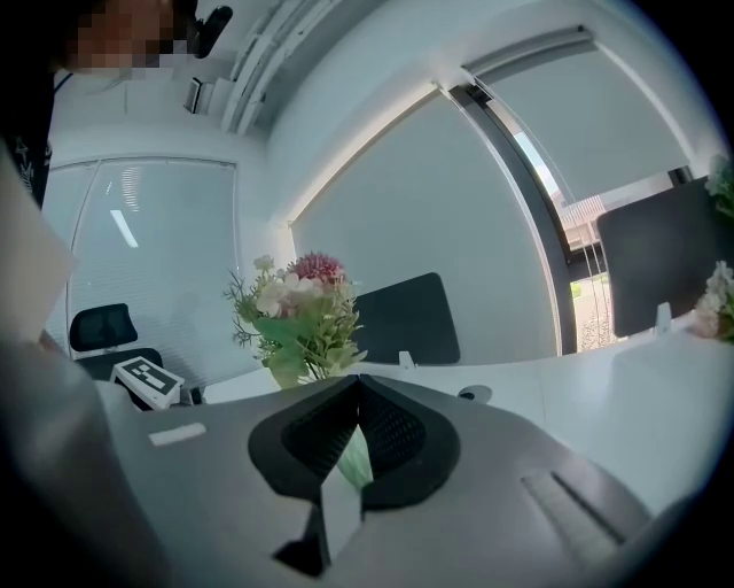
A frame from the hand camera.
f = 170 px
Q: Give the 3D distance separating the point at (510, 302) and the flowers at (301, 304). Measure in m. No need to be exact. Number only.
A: 0.55
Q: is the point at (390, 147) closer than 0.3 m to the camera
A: No
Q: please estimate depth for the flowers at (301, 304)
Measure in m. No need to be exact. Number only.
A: 0.15
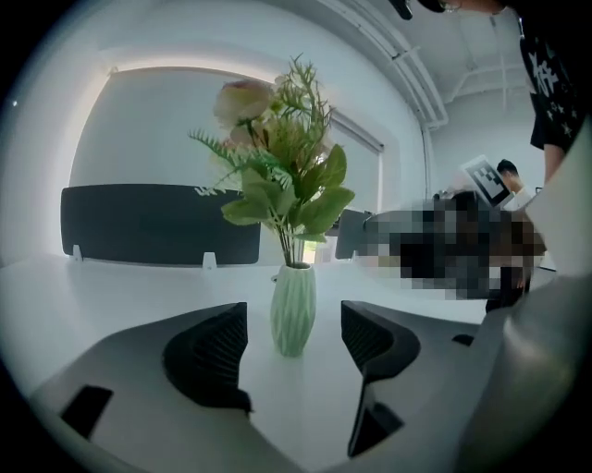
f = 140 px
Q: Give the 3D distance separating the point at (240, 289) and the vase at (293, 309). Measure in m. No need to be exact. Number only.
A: 0.22
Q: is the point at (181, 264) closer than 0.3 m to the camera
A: No
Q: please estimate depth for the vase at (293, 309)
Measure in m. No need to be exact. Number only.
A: 0.14
